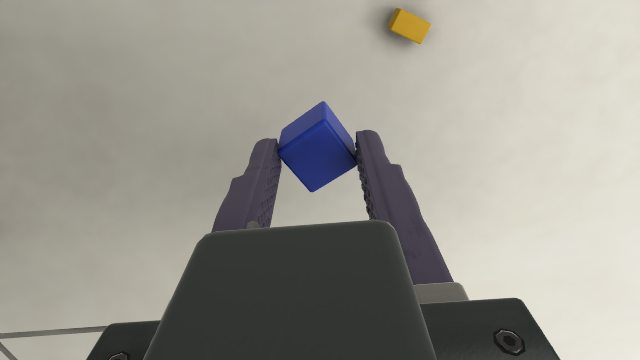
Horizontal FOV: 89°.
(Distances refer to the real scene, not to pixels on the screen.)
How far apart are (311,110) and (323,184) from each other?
40 mm

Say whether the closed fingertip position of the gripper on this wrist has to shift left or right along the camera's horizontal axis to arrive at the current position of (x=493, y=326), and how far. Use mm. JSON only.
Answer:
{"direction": "right", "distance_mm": 31}

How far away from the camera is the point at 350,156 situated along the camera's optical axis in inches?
6.27

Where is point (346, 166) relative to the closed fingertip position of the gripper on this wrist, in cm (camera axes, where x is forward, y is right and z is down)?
(-0.6, 1.4, 0.9)

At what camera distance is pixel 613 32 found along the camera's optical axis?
335mm

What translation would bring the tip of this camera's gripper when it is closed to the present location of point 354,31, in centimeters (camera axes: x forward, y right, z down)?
(16.3, 3.6, -13.4)

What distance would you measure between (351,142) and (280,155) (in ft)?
0.134

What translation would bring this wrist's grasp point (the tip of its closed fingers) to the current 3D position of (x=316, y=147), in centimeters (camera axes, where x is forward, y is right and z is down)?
(-1.2, 0.0, 0.0)

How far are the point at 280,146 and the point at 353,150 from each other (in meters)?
0.037

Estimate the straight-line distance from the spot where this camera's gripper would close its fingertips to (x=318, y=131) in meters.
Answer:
0.017

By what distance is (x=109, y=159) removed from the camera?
0.402 metres

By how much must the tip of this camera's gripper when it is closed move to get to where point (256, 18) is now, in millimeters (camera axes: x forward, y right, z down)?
(156, -62, -144)

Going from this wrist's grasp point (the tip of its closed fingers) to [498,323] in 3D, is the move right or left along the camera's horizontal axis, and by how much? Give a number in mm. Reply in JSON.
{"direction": "right", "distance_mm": 32}

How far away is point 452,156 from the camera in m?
0.406

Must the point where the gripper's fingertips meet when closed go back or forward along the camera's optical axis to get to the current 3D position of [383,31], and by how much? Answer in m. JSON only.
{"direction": "forward", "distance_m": 0.163}

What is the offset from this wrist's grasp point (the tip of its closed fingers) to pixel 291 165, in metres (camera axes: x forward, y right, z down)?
(-0.007, -0.013, 0.009)

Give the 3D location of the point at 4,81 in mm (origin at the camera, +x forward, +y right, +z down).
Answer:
(352, -339, -106)

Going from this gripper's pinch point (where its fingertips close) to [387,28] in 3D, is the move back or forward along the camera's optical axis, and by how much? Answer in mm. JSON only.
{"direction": "forward", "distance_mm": 162}

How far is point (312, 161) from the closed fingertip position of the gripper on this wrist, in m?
0.010

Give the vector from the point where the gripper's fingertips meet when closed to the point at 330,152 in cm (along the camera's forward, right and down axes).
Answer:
(-1.0, 0.6, 0.2)
